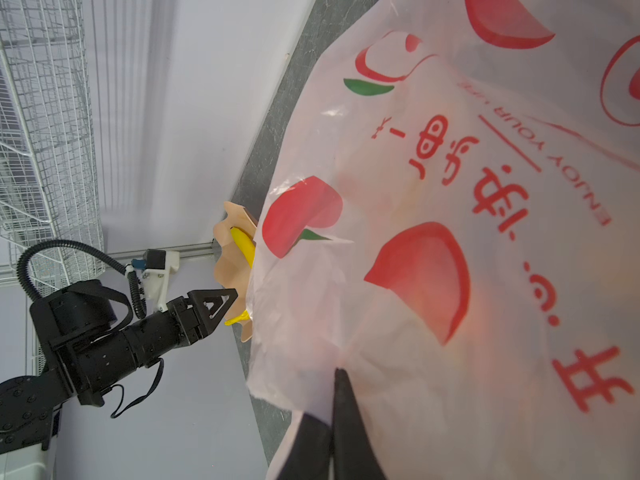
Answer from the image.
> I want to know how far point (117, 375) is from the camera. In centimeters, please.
34.7
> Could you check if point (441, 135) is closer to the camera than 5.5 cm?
No.
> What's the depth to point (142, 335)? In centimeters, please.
37.4
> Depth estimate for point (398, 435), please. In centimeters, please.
7.4
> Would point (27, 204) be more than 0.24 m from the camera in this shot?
Yes.
